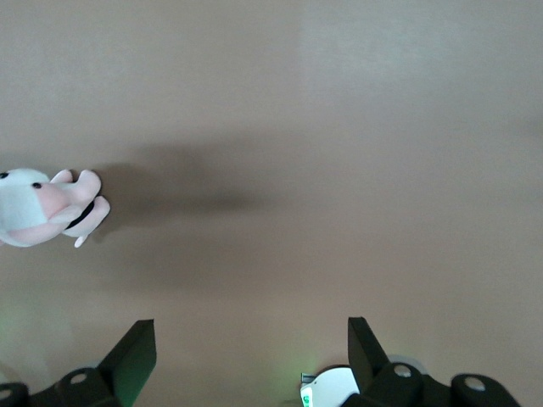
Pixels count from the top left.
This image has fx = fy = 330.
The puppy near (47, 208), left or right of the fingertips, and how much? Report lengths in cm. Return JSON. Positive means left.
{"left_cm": 31.6}
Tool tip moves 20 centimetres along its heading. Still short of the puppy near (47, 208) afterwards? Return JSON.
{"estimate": true}
